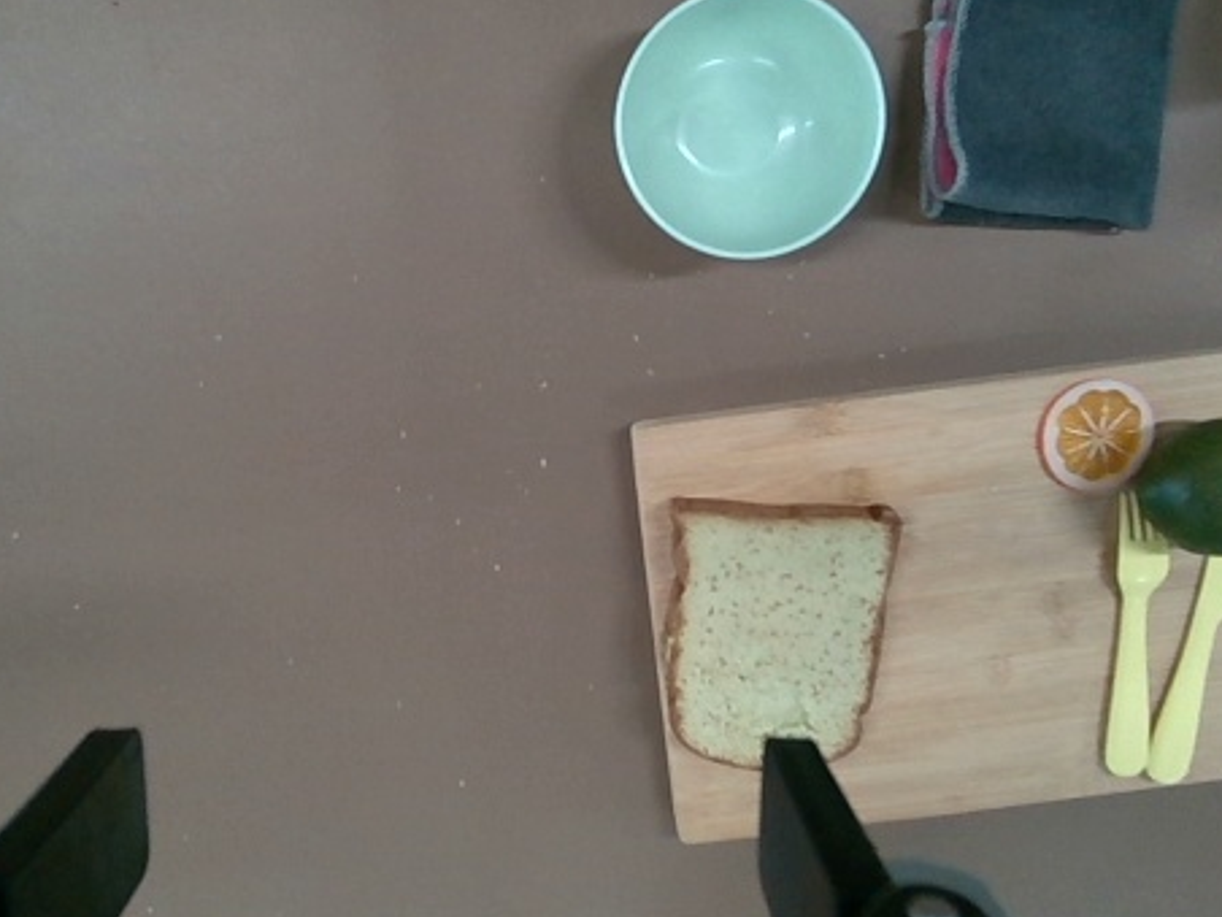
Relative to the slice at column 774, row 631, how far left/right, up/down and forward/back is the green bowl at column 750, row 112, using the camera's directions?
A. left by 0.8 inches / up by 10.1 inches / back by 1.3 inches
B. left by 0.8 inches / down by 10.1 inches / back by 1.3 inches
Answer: A.
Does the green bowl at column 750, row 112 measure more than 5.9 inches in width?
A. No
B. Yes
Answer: A.
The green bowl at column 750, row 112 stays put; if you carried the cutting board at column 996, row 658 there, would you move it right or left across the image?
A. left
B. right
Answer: A.
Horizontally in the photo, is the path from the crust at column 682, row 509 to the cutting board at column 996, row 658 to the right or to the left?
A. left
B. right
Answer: B.
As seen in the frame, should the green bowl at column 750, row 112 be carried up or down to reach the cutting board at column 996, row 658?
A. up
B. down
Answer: B.
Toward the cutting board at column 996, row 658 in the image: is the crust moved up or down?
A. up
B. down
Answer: B.
